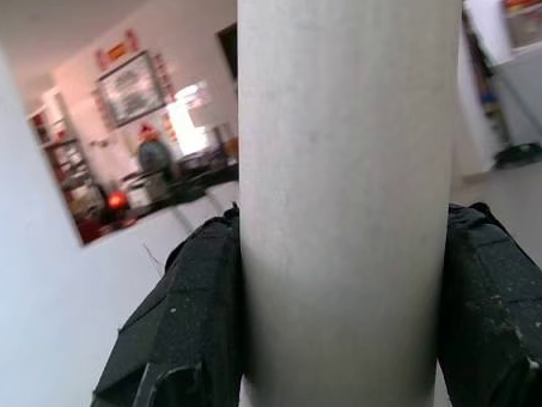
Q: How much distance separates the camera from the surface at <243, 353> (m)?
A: 0.082 m or so.
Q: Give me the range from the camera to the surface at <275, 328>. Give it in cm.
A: 7.7 cm.
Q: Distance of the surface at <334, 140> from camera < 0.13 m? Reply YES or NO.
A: YES
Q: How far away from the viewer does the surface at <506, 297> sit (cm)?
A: Depth: 6.3 cm.
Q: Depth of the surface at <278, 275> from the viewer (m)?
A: That's 0.075 m.
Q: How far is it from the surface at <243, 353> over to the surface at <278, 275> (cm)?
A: Just about 1.6 cm.
